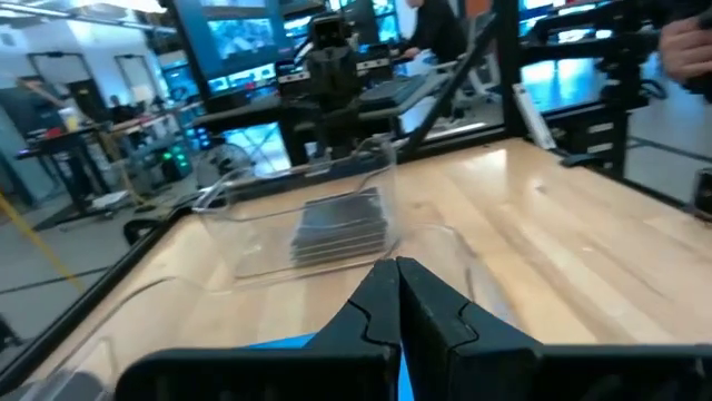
Question: Range to the spot at pixel <673, 301>?
Answer: 28.0 centimetres or so.

Question: depth check: the spot at pixel <91, 273> vs the spot at pixel <73, 208>, which is farther
Answer: The more distant is the spot at pixel <73, 208>.

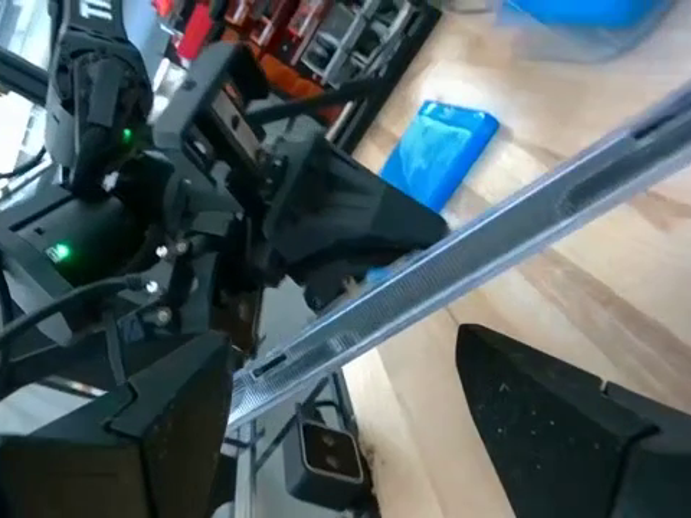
Question: Range to the spot at pixel <678, 397>?
Answer: 19.1 centimetres or so.

Question: depth check: the spot at pixel <111, 468> vs the spot at pixel <228, 161>, which is farther
Answer: The more distant is the spot at pixel <228, 161>.

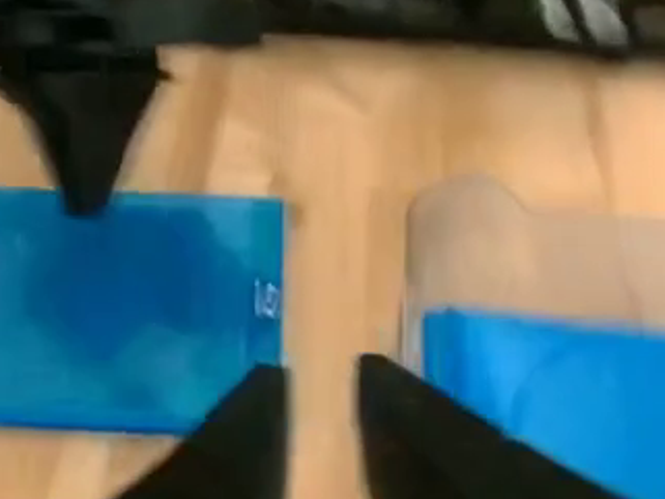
Question: Range to the spot at pixel <286, 160>?
Answer: 40.8 centimetres or so.

